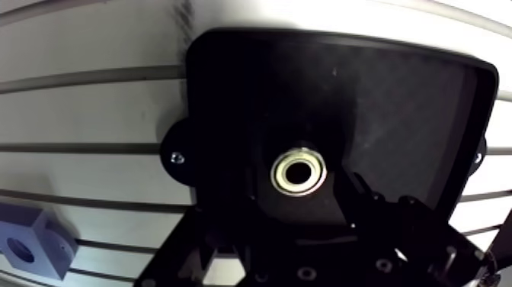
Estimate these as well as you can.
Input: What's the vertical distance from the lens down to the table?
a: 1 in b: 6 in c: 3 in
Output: b
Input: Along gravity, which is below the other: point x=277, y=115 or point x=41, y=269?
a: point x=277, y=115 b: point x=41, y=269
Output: a
